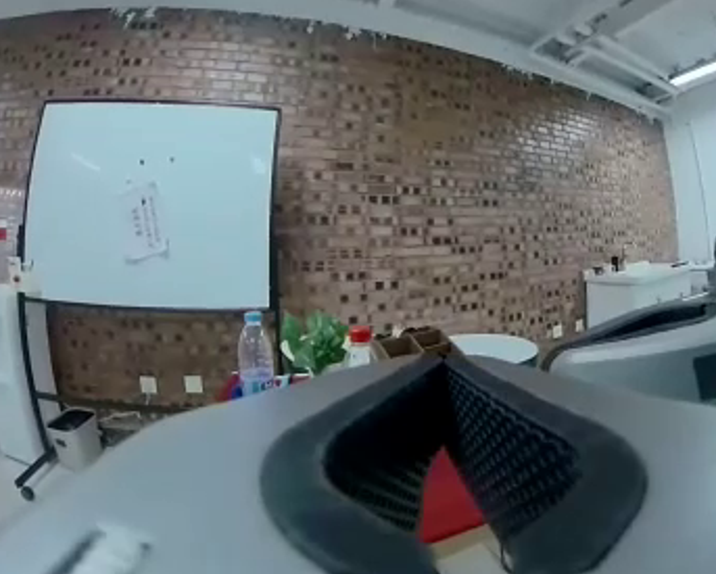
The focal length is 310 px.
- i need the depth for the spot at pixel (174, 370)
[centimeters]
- 169.8 cm.
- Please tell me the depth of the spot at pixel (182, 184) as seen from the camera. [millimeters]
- 1303 mm.
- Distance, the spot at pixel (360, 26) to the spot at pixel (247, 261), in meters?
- 1.625 m.
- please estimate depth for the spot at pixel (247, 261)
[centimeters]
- 139.6 cm.
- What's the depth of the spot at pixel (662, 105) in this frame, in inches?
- 86.9 in.
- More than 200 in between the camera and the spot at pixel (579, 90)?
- No.
